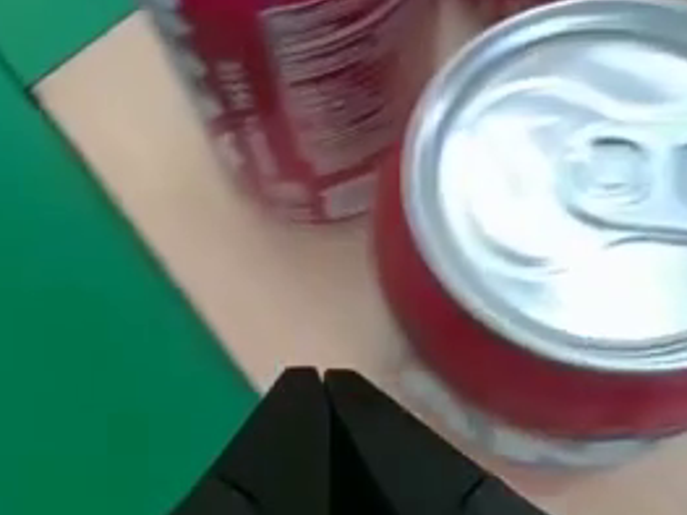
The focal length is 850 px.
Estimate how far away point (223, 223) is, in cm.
25.8
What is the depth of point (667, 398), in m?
0.114
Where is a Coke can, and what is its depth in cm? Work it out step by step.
Position in the image: (612, 213)
Opposite edges: (553, 6), (672, 434)
Span in the image = sqrt((672 - 553)^2 + (434 - 6)^2) = 444 px
Physical span: about 6.4 cm
Distance = focal length * physical span / span in the image = 850 * 6.4 / 444 = 12.3 cm
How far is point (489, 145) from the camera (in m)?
0.120
